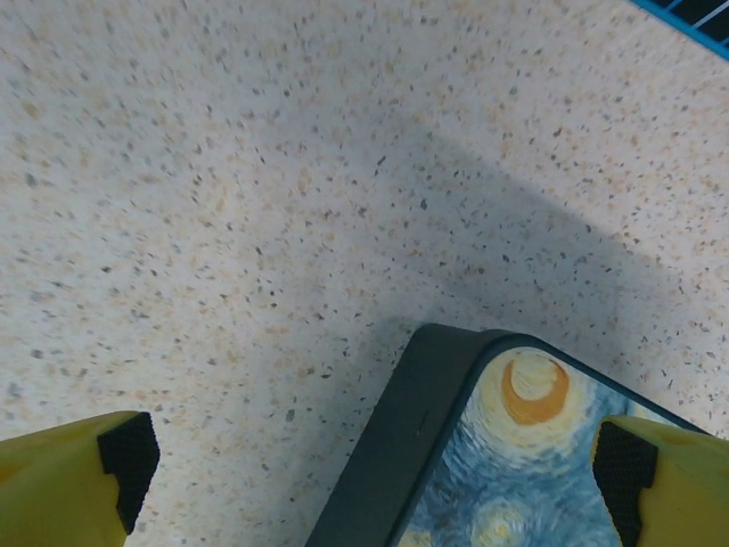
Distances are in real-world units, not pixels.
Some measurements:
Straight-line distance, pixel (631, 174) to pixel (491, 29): 3.8in.
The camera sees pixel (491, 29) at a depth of 8.1in.
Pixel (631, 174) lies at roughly 8.3in from the camera.
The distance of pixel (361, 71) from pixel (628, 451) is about 6.8in.
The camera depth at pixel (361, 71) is 7.7in.
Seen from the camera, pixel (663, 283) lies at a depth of 8.3in.
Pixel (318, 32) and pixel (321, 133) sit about 1.8in from each other.
